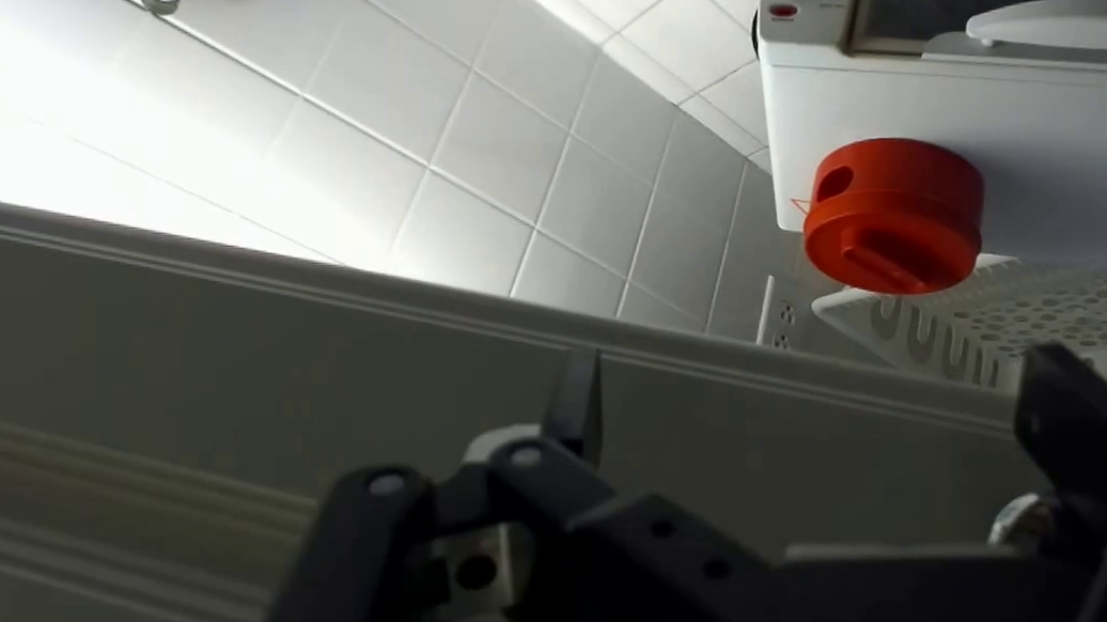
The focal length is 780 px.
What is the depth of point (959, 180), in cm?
51.7
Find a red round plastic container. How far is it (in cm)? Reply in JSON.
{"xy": [895, 215], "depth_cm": 50.2}
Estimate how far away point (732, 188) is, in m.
0.90
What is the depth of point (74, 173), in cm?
52.5
